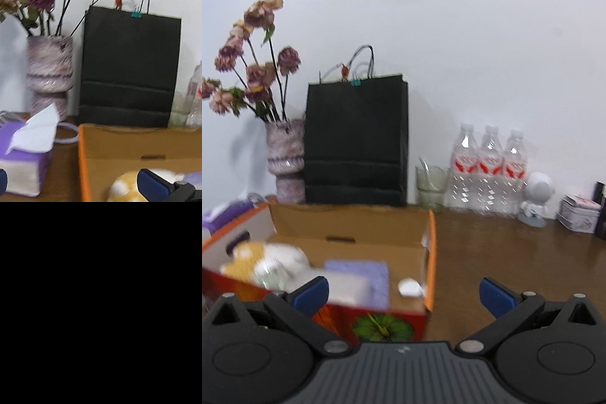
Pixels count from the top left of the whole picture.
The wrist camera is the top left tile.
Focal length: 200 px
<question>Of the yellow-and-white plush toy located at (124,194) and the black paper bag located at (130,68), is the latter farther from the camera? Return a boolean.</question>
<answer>True</answer>
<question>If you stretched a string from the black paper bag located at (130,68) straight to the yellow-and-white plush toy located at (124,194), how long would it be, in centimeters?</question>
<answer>Around 35.3 centimeters.</answer>
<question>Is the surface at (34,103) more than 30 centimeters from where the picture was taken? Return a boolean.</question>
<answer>True</answer>
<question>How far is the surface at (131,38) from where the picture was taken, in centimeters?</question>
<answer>Around 51.2 centimeters.</answer>
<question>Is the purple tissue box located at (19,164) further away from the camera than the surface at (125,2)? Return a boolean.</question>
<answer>False</answer>
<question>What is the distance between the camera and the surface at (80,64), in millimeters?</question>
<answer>Around 601 millimeters.</answer>
